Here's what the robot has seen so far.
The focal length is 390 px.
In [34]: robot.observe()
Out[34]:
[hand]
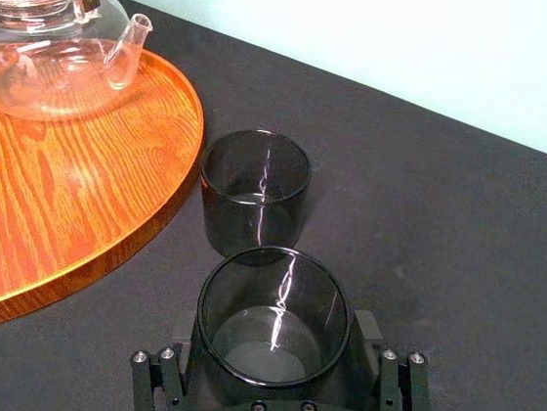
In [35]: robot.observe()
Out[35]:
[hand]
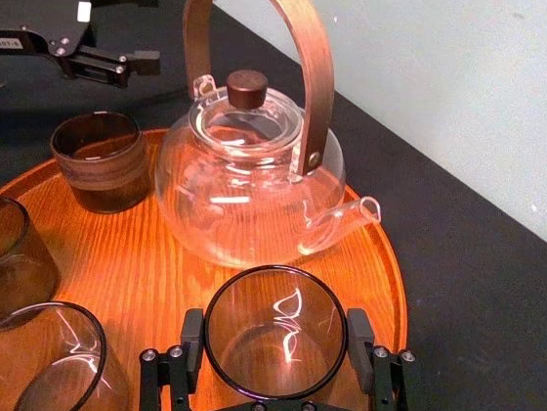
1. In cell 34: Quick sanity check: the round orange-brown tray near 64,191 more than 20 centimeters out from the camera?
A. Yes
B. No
A
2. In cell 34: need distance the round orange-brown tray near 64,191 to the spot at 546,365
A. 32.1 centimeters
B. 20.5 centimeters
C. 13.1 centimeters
A
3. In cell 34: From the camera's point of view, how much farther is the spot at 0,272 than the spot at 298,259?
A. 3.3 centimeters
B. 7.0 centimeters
A
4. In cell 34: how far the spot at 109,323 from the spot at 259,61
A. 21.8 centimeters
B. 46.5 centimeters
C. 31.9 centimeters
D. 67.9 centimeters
C
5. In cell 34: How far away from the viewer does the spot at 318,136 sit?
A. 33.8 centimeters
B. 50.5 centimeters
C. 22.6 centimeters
A
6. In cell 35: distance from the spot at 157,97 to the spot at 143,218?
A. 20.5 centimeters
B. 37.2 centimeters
A
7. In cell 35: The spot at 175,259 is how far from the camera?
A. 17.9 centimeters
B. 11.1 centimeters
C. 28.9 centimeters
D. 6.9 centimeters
C
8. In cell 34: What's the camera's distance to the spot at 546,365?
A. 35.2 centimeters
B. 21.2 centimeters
B
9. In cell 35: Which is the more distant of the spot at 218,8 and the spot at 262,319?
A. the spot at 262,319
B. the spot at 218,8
B
